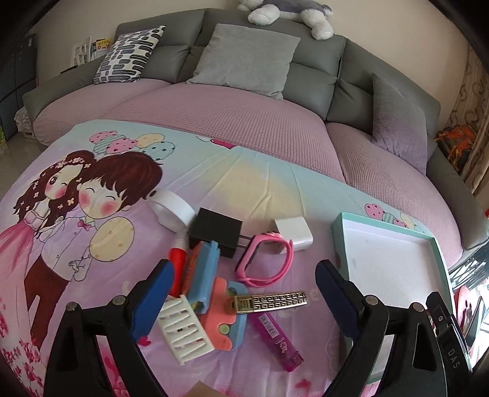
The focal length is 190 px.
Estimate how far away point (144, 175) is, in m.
0.252
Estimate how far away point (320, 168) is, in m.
0.401
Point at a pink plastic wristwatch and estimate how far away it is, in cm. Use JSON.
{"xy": [267, 237], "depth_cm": 19.0}
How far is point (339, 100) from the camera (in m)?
0.706
